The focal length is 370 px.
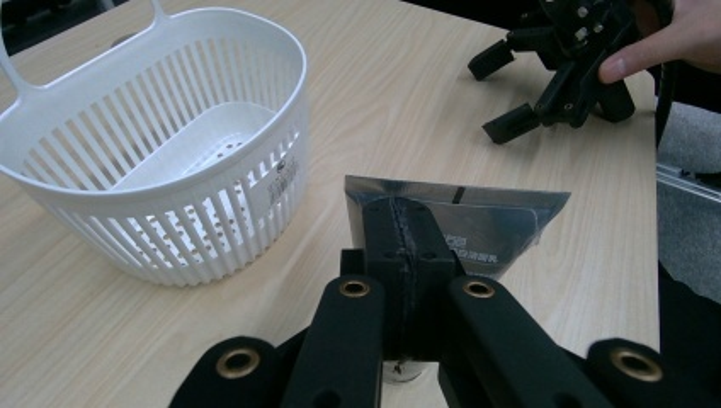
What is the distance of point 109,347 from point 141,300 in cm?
2.9

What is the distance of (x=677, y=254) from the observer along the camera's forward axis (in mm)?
1010

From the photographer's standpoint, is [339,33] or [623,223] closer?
[623,223]

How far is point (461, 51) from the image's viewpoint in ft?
1.363

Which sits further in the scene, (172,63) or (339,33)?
(339,33)

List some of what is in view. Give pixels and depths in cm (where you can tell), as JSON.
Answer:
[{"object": "white basket", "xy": [170, 145], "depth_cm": 26.3}, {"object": "grey foil pouch", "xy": [488, 228]}]

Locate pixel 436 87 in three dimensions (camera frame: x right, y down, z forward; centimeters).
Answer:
(7.8, -11.7, 37.1)

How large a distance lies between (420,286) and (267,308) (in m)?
0.164

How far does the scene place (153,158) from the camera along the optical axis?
254 millimetres

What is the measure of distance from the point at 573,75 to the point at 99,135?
1.074 ft

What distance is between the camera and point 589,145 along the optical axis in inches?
12.92

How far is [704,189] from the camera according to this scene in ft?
3.694

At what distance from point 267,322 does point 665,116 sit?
0.414m

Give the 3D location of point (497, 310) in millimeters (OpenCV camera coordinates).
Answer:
(25, 19, 66)

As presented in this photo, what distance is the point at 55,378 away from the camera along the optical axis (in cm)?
19.3

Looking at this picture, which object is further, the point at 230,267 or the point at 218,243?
the point at 230,267

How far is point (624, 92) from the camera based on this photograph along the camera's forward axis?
0.323 m

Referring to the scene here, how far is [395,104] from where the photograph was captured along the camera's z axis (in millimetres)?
350
